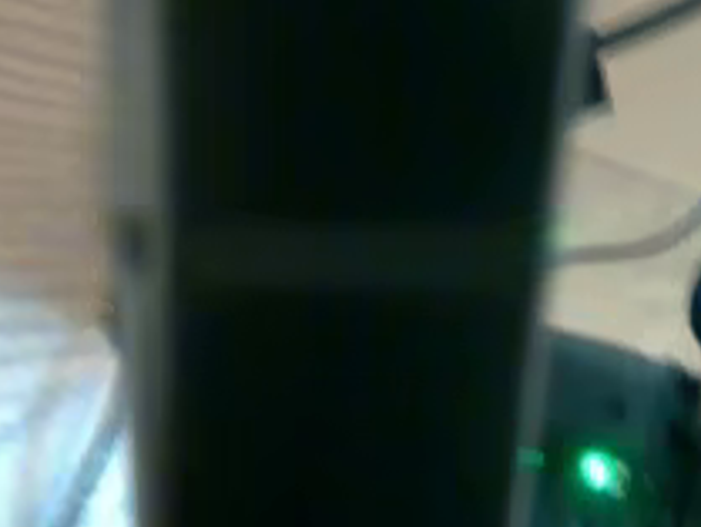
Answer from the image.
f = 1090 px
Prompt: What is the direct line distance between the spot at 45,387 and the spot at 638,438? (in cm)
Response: I'd say 15.2 centimeters.

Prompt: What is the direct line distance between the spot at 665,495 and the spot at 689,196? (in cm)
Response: I'd say 73.0 centimeters.

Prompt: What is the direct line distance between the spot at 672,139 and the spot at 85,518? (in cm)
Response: I'd say 70.0 centimeters.

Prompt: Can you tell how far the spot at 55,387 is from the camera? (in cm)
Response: The depth is 29.7 centimeters.

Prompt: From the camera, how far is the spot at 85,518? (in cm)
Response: Roughly 36.3 centimeters.

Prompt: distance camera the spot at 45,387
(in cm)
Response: The depth is 29.3 centimeters.

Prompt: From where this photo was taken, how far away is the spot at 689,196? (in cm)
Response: Maybe 93.3 centimeters.

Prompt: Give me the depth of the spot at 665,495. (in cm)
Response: I'd say 24.4 centimeters.

